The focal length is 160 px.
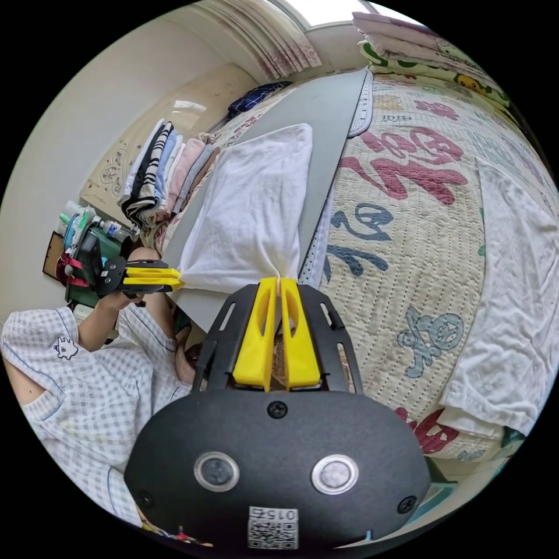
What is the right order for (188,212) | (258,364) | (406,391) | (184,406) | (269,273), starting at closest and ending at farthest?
(184,406)
(258,364)
(406,391)
(269,273)
(188,212)

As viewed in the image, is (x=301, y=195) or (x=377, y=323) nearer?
(x=377, y=323)

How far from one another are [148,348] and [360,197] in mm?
683

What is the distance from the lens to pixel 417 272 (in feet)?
0.453

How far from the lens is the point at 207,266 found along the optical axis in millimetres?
261

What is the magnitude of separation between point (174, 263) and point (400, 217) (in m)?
0.485

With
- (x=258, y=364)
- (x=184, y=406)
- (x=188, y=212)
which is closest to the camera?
(x=184, y=406)

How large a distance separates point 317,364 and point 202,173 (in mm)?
839

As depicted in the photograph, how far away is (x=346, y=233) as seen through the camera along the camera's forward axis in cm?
19.6

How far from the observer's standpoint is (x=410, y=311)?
135mm

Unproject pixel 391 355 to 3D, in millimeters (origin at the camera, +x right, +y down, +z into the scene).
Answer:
(112, 72, 134)

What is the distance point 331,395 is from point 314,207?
0.224 meters

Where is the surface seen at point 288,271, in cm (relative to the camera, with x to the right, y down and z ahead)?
(1.0, -1.6, 19.5)

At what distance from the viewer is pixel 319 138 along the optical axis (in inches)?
10.10

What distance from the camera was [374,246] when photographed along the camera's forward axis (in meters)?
0.172

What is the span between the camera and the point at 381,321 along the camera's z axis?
0.147m

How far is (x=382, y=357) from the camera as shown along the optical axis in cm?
13.8

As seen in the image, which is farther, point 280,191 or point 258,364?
point 280,191

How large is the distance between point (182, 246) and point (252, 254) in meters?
0.276

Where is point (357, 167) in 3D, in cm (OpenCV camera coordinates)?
(13.0, -19.8, 21.9)

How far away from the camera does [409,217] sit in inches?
6.28

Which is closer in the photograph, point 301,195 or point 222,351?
point 222,351

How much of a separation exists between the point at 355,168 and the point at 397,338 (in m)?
0.264
